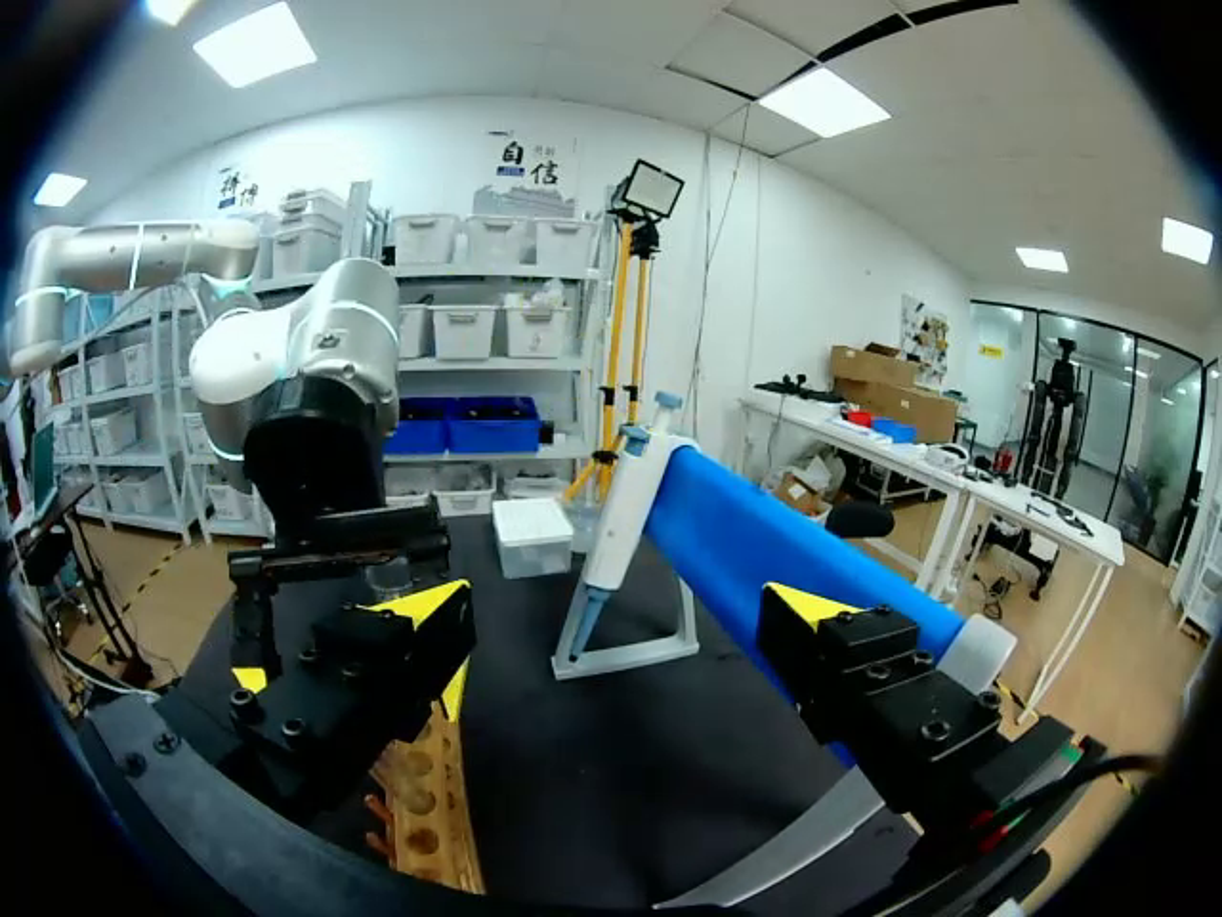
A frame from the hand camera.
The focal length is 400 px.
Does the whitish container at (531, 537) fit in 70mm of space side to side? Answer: No
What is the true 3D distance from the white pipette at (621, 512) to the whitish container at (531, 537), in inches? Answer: 12.0in
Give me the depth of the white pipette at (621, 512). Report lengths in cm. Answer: 26.5cm
